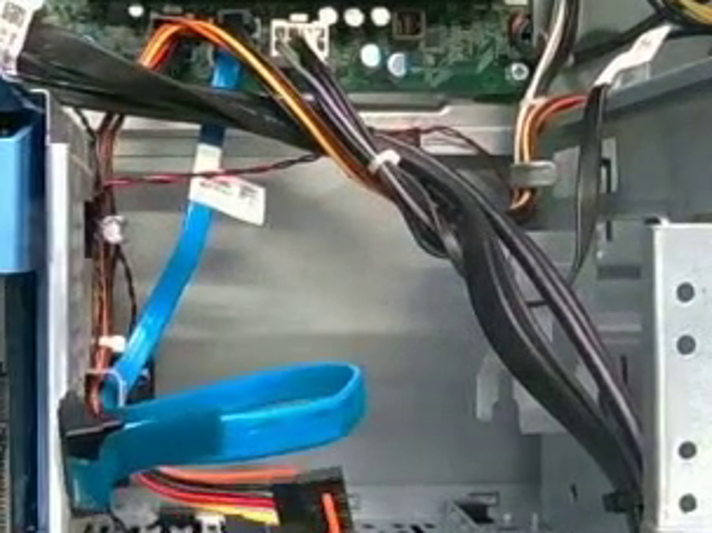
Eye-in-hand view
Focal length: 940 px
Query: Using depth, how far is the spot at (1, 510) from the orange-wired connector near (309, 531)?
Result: 0.063 m or so.
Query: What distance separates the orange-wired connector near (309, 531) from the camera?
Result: 0.169 m from the camera.
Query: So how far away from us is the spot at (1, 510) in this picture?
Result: The depth is 0.180 m.
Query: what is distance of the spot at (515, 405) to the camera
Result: Maybe 0.303 m.
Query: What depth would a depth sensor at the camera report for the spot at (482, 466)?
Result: Roughly 0.355 m.
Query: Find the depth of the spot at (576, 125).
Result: Around 0.293 m.
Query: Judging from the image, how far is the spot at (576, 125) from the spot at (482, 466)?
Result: Around 0.132 m, point to point.
